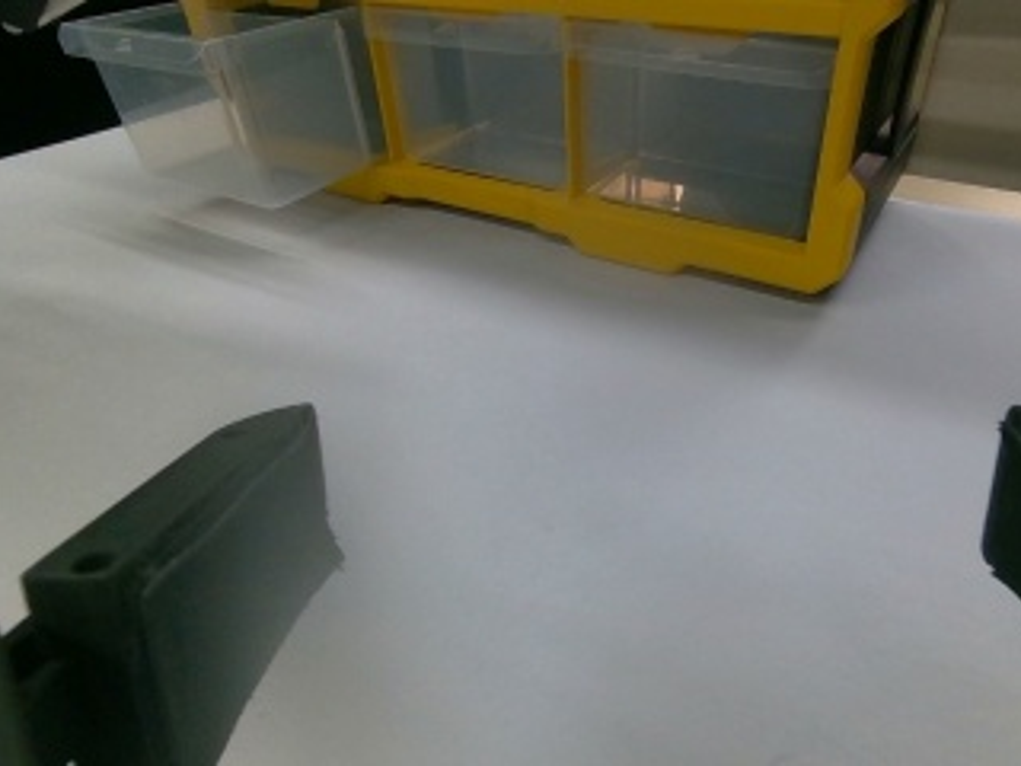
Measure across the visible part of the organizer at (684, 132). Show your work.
Real size ~ 39.2 cm
Edge pixels: (138, 146), (907, 146)
Size in the image = 907 - 138 = 769 px
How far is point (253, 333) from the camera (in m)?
0.301
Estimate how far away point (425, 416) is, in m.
0.252
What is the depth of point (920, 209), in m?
0.384
